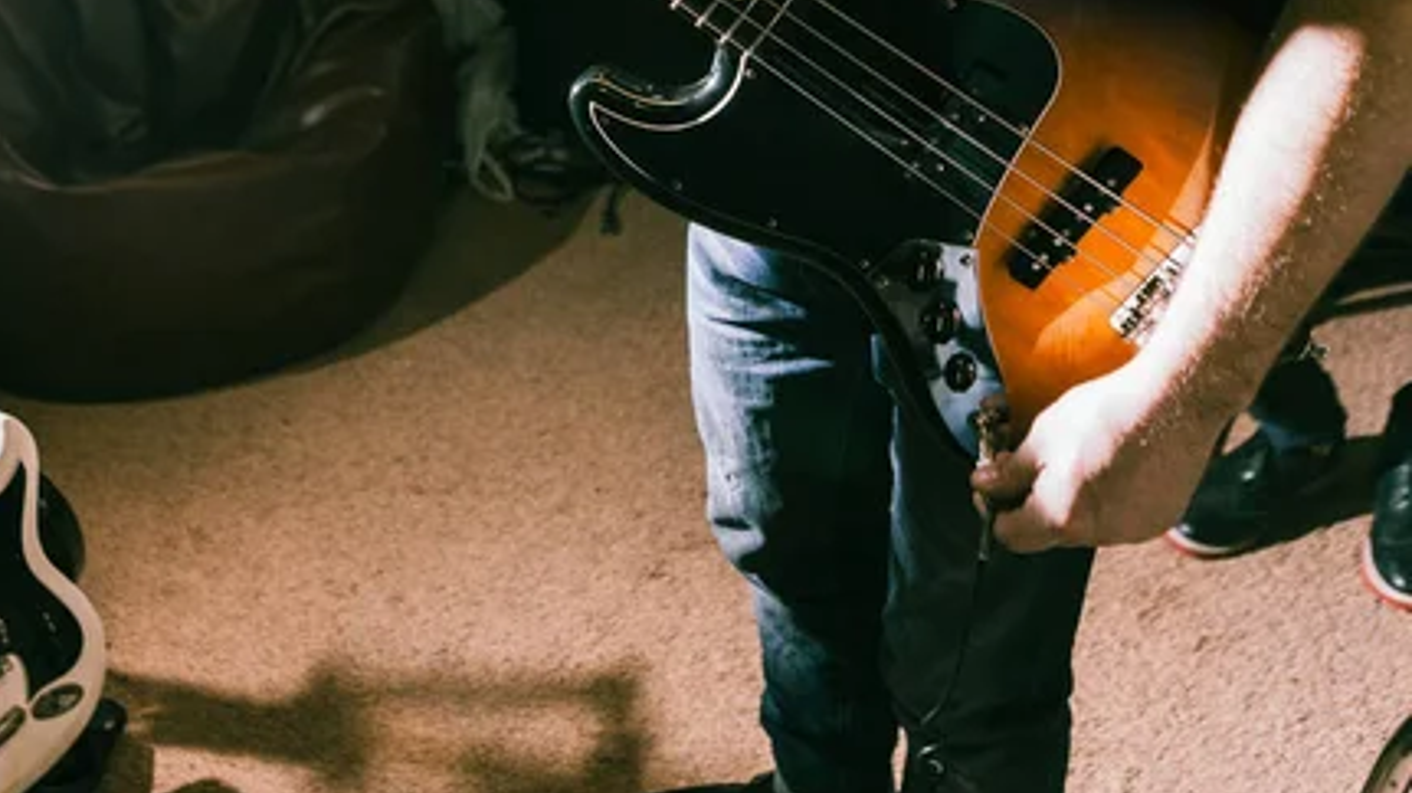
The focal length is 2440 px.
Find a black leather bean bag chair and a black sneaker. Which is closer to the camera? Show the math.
Black leather bean bag chair: at (139, 86), depth ≈ 328.8 cm
Black sneaker: at (1249, 496), depth ≈ 267.3 cm
Compare the depths: 267.3 < 328.8
Answer: black sneaker
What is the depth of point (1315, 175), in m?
1.534
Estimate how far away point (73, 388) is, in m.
2.962
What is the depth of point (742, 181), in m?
1.810
